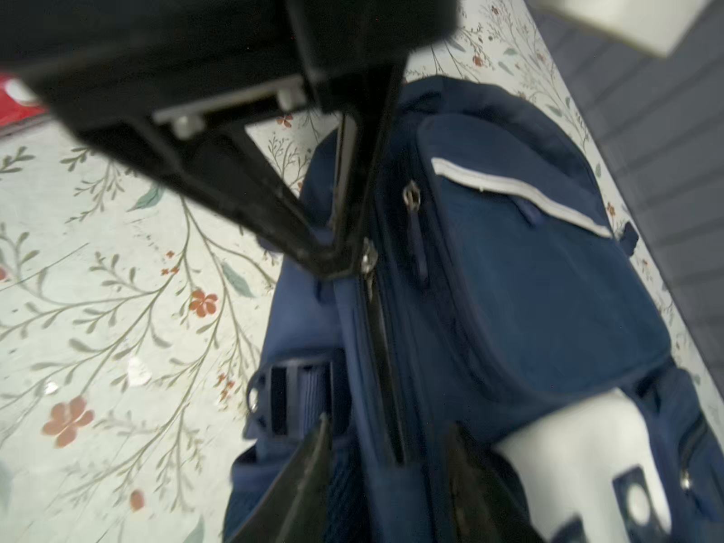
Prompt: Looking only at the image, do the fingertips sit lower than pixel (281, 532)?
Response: No.

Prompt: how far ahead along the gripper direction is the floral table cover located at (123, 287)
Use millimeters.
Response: Approximately 85 millimeters.

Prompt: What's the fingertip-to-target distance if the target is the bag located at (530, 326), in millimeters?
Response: Approximately 87 millimeters.

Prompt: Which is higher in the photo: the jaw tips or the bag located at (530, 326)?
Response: The bag located at (530, 326).

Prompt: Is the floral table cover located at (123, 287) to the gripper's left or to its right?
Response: Left.

